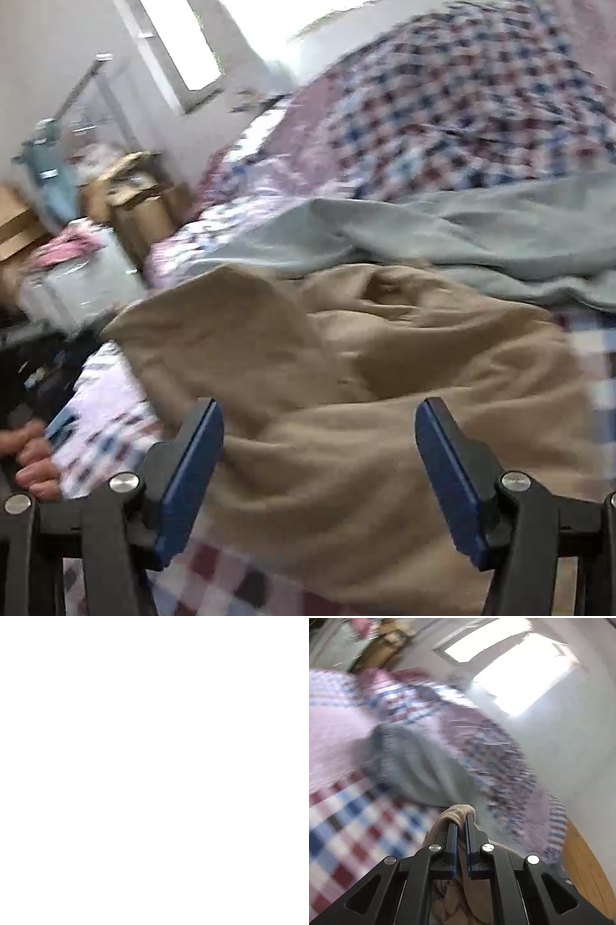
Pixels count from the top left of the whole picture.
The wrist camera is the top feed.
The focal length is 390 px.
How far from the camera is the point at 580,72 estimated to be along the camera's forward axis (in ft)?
1.618

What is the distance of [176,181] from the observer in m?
1.678

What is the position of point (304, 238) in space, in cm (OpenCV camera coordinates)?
(-0.4, -9.5, 53.8)

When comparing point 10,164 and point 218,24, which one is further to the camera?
point 10,164

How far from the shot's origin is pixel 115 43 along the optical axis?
1.322m

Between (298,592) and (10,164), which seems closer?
(298,592)

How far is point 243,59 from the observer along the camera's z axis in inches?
43.04

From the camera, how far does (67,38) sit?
1348 millimetres

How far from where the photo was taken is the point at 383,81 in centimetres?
69.1

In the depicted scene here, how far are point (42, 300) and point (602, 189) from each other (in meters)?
1.587

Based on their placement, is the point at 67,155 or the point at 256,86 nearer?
the point at 256,86

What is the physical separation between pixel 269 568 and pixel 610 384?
241 mm

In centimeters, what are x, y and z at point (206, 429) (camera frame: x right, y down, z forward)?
(-2.7, 3.2, 9.8)

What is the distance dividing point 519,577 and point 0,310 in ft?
7.094

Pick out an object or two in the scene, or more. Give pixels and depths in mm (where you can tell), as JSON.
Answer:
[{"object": "tan garment", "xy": [358, 371]}, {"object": "grey-green garment", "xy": [581, 243], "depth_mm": 297}]

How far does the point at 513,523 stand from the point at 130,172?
1.748m

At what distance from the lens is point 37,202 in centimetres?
139.0

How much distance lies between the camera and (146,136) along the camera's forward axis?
1.582 metres
